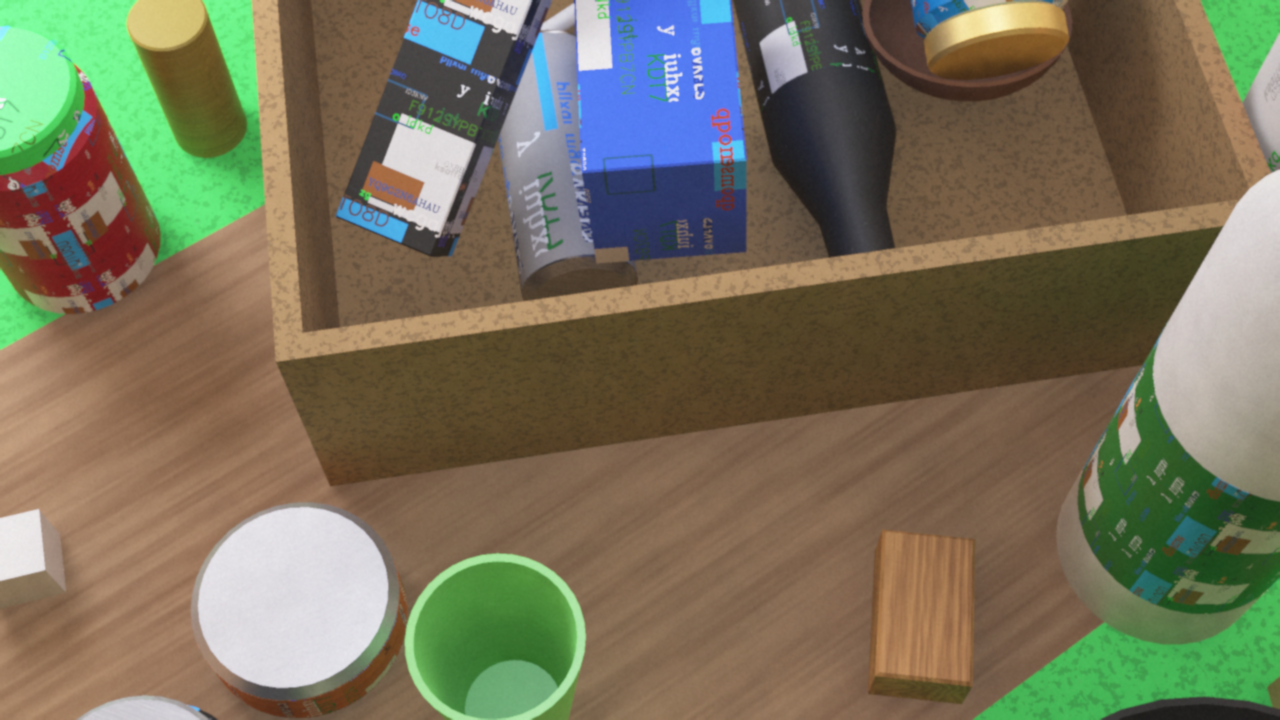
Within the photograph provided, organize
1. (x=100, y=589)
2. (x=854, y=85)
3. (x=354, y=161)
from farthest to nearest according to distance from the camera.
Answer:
(x=354, y=161) > (x=854, y=85) > (x=100, y=589)

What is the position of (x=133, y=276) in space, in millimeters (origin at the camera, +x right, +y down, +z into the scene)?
(-235, -39, 761)

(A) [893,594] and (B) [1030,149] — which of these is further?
(B) [1030,149]

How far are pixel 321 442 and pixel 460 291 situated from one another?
0.384ft

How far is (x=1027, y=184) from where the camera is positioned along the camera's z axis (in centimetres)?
79.6

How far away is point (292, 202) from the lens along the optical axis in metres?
0.65

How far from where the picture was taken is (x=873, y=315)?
2.188 feet

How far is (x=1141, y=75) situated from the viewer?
74.7 cm

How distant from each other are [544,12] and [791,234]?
166 mm

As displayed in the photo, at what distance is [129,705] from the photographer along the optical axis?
0.56 m

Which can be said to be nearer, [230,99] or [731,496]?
[731,496]

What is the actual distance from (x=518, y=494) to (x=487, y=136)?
0.16m

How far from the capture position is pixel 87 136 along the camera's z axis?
2.240 ft

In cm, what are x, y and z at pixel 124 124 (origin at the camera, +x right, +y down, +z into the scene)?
(-25.8, -11.8, 81.9)

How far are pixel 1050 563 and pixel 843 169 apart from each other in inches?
7.74

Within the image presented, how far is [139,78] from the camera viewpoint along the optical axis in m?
0.83

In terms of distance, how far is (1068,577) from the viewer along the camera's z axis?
0.70 meters
